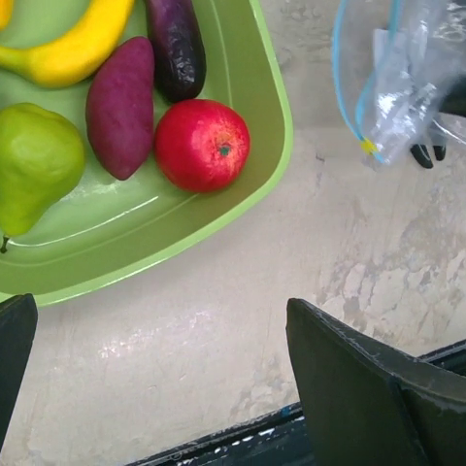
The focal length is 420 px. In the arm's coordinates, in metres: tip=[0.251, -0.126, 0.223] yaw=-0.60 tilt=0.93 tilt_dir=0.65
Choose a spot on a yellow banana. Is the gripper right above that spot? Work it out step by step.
Yellow banana: pixel (61, 62)
Going straight down, the gripper lands at: (84, 275)
Error right in the image ≈ -0.013 m
Error up in the image ≈ 0.154 m
Image right, in the arm's axes = (cos(yaw), sin(yaw)) = (cos(-0.60), sin(-0.60)) = (0.825, -0.565)
Image up, in the arm's axes = (-sin(yaw), cos(yaw)) = (0.565, 0.825)
Move = error right · image right + error up · image up = -0.013 · (0.825, -0.565) + 0.154 · (0.565, 0.825) = (0.076, 0.134) m
Goal = tip + move = (0.251, -0.126) + (0.076, 0.134) = (0.327, 0.008) m
Distance to move = √(0.076² + 0.134²) = 0.154 m
Lined up (within 0.02 m)? 0.154 ≥ 0.02, so no
